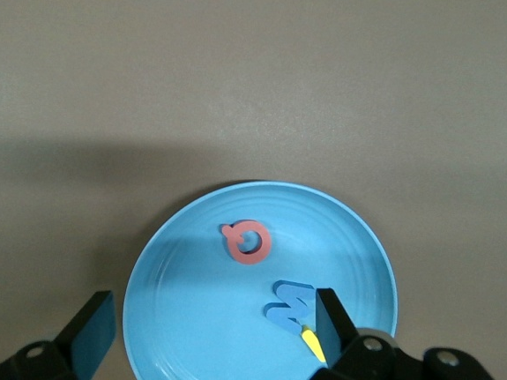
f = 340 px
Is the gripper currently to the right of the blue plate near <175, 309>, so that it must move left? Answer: Yes.
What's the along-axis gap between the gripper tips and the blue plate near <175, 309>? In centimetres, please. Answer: 8.1 cm.
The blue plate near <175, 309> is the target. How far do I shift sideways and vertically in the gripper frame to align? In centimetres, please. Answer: 3.5 cm to the left and 5.3 cm down.
